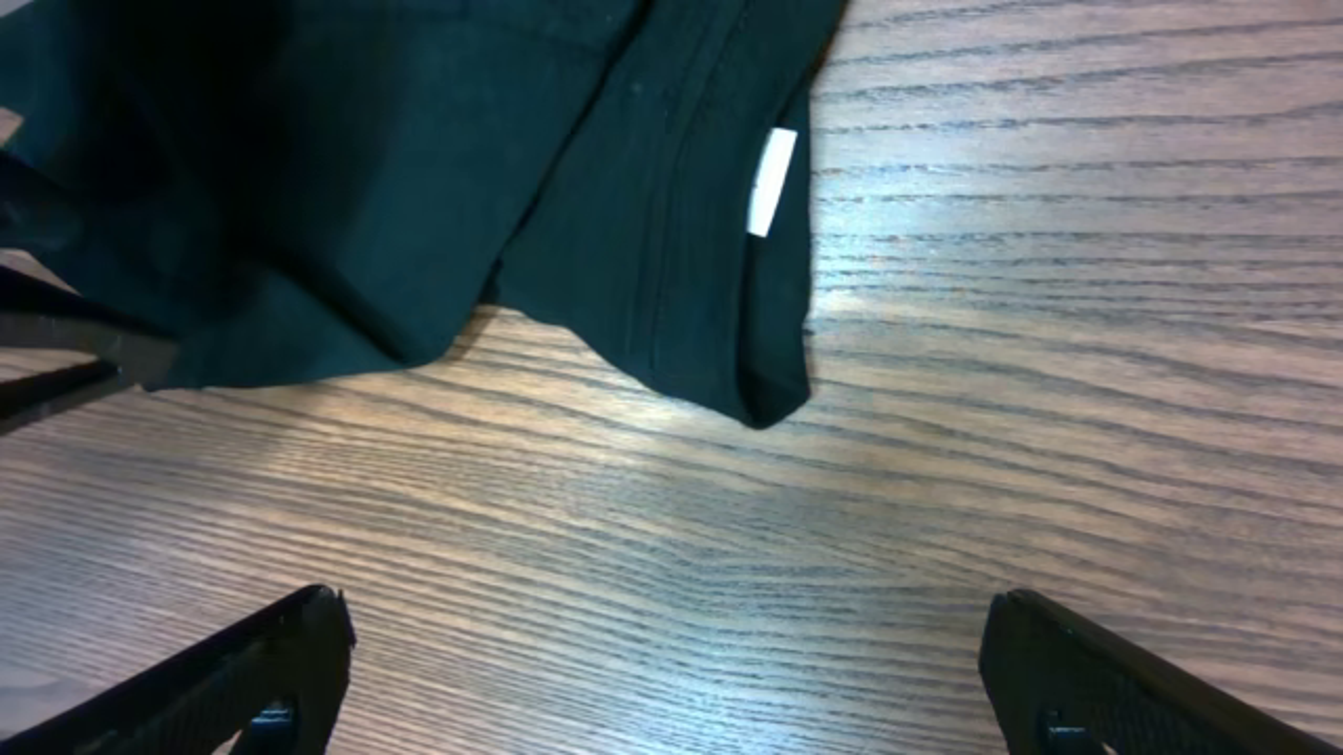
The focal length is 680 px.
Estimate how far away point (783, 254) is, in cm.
18.0
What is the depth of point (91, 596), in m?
0.250
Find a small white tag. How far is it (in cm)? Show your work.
Pixel: (771, 175)
Edges: (755, 233), (784, 130)
Size in pixels = sqrt((784 - 755)**2 + (233 - 130)**2) = 107 px
True size ~ 2.8 cm
Distance = focal length * true size / size in pixels = 680 * 2.8 / 107 = 17.8 cm
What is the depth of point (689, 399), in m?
0.189
